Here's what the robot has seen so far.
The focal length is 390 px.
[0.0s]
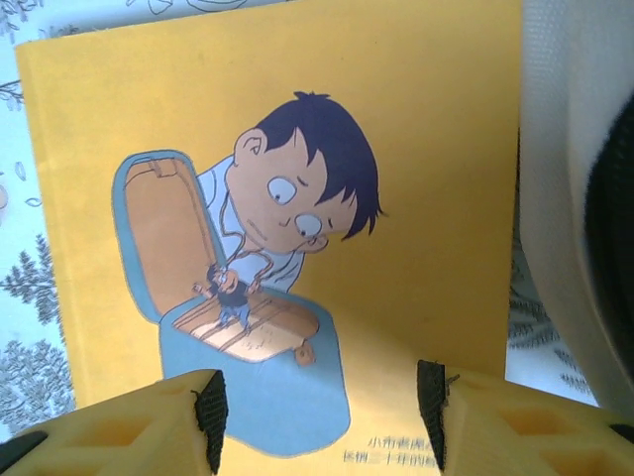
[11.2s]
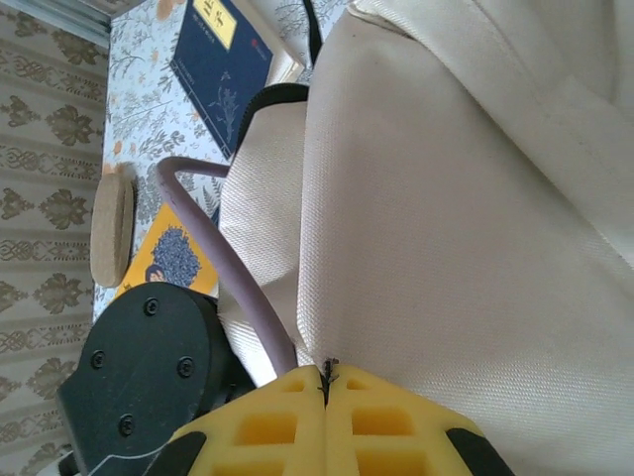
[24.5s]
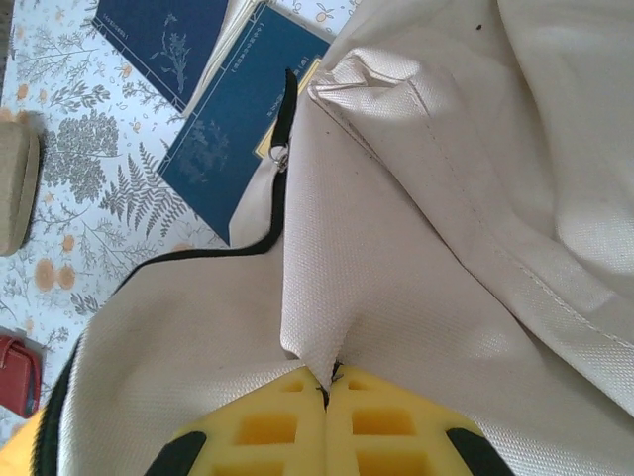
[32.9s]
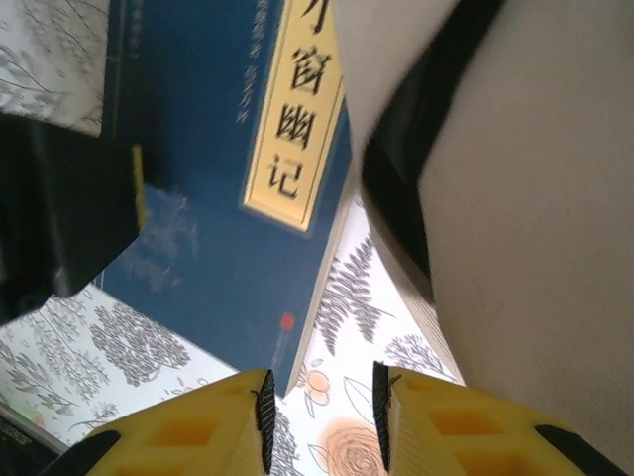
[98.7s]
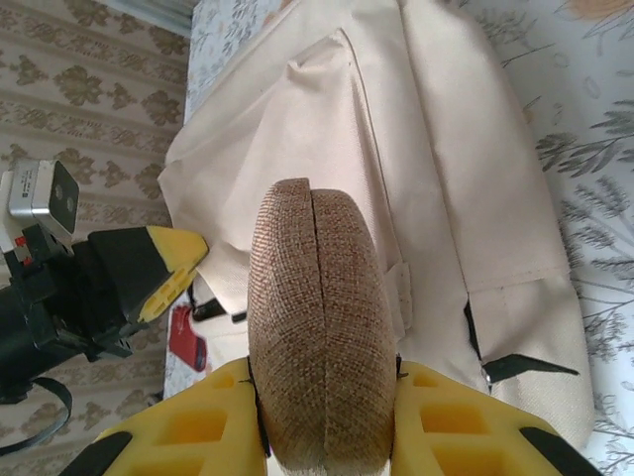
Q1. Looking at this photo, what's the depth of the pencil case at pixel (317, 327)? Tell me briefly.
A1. 7.2 centimeters, roughly.

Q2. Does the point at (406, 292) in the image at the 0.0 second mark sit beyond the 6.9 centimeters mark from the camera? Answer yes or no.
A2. yes

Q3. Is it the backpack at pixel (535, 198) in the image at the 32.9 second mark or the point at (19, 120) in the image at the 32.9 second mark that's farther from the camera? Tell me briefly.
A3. The point at (19, 120) in the image at the 32.9 second mark, by depth.

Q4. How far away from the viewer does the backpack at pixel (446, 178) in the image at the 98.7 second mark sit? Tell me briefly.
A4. It's about 20.6 centimeters away.

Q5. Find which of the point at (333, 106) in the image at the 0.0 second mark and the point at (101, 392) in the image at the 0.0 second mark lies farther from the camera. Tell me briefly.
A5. The point at (101, 392) in the image at the 0.0 second mark, it's more distant.

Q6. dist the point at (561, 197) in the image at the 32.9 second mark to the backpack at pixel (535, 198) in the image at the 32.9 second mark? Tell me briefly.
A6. 0.5 centimeters

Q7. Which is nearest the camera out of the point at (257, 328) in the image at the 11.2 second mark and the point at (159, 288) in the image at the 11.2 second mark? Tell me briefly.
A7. Closer: the point at (257, 328) in the image at the 11.2 second mark

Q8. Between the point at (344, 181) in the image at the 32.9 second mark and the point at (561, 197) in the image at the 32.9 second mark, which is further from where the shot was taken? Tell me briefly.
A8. The point at (344, 181) in the image at the 32.9 second mark lies farther out.

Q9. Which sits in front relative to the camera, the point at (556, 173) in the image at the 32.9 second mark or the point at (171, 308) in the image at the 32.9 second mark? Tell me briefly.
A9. Going with the point at (556, 173) in the image at the 32.9 second mark.

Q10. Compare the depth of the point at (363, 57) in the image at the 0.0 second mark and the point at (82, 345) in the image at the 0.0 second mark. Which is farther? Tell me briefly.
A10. The point at (82, 345) in the image at the 0.0 second mark.

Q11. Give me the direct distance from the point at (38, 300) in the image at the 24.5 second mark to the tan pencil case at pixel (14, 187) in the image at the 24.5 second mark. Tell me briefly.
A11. Roughly 13.6 centimeters in a straight line.

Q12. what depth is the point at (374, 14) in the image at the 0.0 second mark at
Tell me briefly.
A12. Estimated at 9.0 centimeters.

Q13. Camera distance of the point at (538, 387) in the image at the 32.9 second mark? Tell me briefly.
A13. It's 8.0 centimeters away.

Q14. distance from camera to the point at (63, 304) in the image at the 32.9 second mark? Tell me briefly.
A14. It's roughly 24.1 centimeters from the lens.

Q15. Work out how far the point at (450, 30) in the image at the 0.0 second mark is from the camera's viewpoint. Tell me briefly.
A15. 8.7 centimeters or so.

